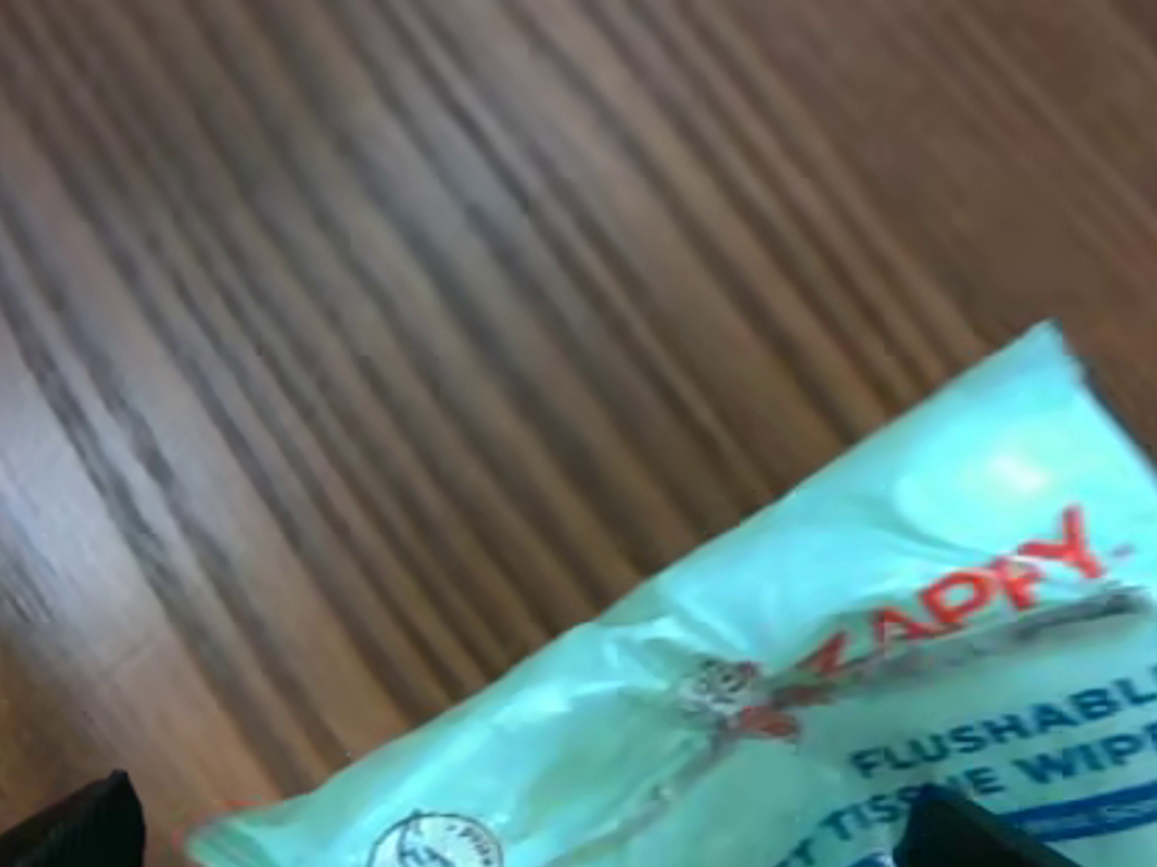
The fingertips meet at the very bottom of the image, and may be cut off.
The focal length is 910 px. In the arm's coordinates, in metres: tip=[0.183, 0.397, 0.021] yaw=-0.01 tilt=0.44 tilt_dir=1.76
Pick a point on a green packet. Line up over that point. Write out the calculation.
Green packet: pixel (977, 626)
Going straight down, the gripper lands at: (537, 759)
Offset right in the image ≈ 0.056 m
Offset up in the image ≈ 0.019 m
Image right, in the arm's axes = (cos(yaw), sin(yaw)) = (cos(-0.01), sin(-0.01)) = (1.000, -0.010)
Image up, in the arm's axes = (-sin(yaw), cos(yaw)) = (0.010, 1.000)
Move = offset right × image right + offset up × image up = 0.056 × (1.000, -0.010) + 0.019 × (0.010, 1.000) = (0.056, 0.018) m
New position = tip + move = (0.183, 0.397) + (0.056, 0.018) = (0.239, 0.415) m
Distance to move = √(0.056² + 0.018²) = 0.059 m
Lined up before the move (within 0.02 m)? 0.059 ≥ 0.02, so no
